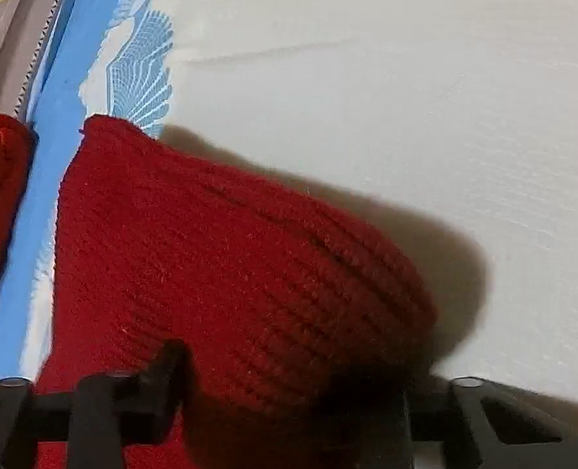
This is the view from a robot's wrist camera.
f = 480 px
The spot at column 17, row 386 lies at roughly 8.3 cm from the camera.
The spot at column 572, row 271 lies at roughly 10.4 cm from the camera.
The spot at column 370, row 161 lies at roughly 16.5 cm from the camera.
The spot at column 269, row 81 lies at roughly 22.8 cm from the camera.
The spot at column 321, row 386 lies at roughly 10.2 cm from the camera.
